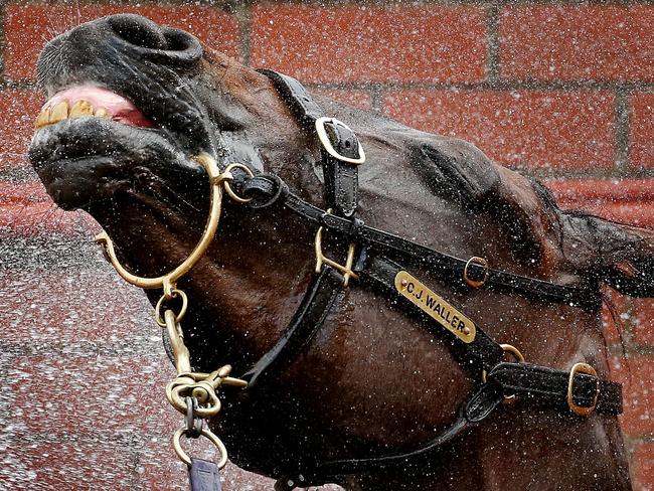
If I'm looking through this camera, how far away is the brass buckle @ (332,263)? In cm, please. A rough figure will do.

~147 centimeters

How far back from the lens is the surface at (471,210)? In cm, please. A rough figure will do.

~162 centimeters

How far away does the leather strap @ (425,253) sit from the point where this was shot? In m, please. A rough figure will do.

~1.55 meters

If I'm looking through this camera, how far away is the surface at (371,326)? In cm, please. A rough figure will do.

~151 centimeters

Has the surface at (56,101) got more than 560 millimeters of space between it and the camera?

yes

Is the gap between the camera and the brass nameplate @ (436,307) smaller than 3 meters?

yes

